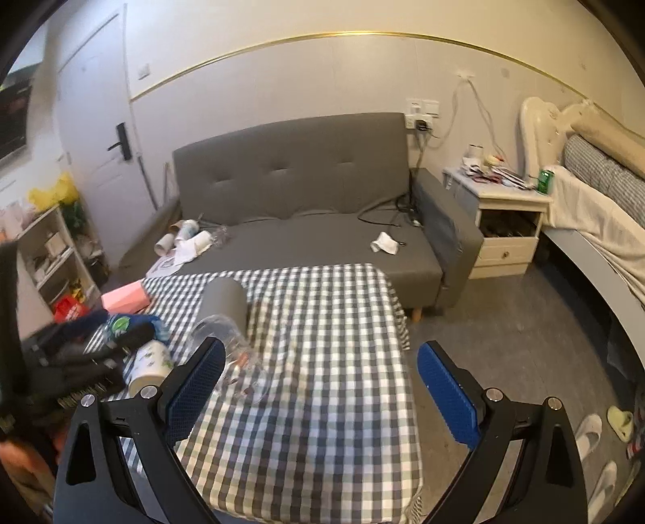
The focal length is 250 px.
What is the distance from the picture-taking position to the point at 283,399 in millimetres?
249

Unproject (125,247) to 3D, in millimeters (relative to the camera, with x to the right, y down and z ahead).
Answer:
(-869, -106, 845)

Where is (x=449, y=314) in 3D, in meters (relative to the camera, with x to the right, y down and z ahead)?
(0.520, 0.176, 0.913)

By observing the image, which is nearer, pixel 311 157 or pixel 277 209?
pixel 311 157

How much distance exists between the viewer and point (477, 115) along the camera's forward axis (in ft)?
2.92

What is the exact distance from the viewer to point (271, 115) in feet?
3.24

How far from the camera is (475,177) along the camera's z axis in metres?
0.89

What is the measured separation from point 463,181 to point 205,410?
3.749ft

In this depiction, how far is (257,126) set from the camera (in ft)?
3.16

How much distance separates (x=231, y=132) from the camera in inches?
38.53

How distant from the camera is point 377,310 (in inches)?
13.72

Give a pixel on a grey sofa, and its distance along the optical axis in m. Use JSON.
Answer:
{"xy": [306, 194], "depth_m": 1.072}

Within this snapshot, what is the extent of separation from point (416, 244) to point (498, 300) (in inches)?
21.07

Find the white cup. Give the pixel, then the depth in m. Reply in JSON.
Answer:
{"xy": [151, 367], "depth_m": 0.223}

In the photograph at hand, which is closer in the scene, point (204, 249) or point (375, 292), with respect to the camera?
point (375, 292)

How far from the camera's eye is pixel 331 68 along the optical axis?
2.759ft

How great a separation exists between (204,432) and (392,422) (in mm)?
209

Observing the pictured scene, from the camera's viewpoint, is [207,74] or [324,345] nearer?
[324,345]

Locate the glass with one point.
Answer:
(230, 355)

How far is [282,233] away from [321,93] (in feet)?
2.21

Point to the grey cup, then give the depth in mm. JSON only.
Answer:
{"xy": [224, 302], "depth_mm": 302}
